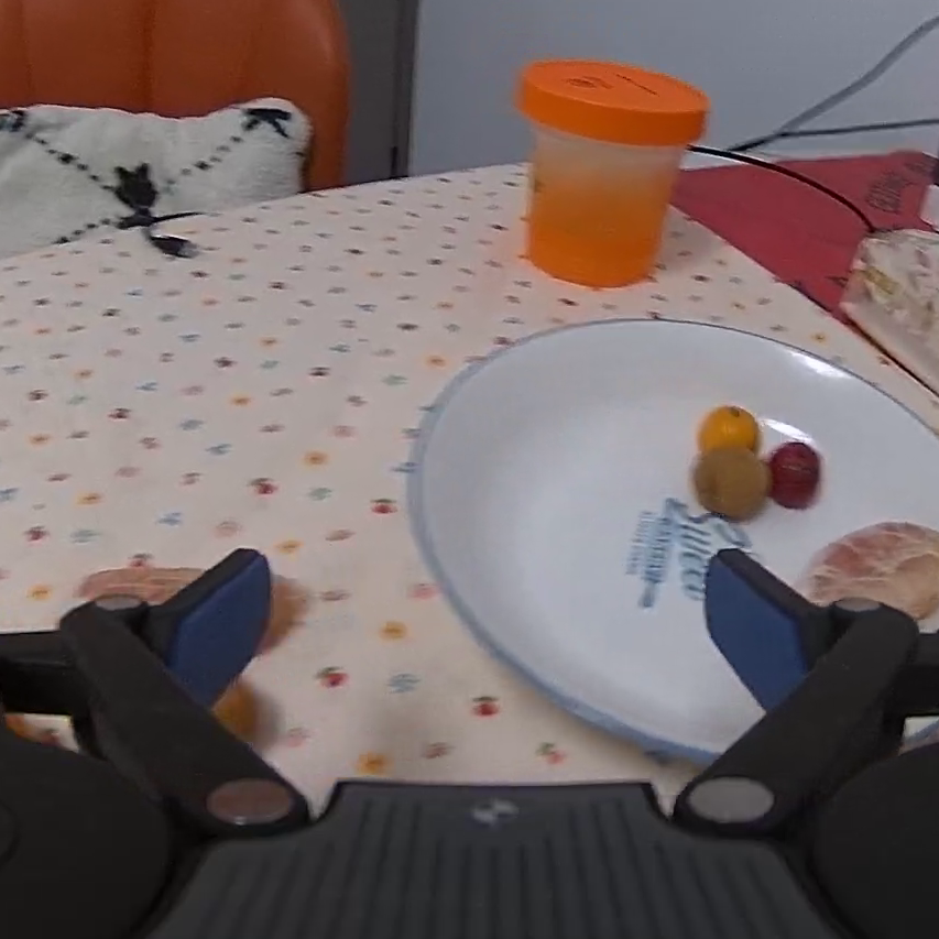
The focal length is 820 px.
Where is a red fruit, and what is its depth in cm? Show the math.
Position in the image: (792, 476)
Endpoints: (794, 438), (794, 509)
Apparent size = 509 - 438 = 71 px
True size ≈ 2.7 cm
Distance = focal length · true size / apparent size = 820 · 2.7 / 71 = 31.2 cm
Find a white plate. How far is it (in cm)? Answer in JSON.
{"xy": [565, 425], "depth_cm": 31.4}
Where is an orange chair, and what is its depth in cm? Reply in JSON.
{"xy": [146, 40], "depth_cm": 80.9}
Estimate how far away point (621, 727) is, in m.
0.18
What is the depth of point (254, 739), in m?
0.21
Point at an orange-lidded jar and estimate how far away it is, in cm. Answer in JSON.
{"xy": [607, 174], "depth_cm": 41.0}
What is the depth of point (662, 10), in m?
1.14
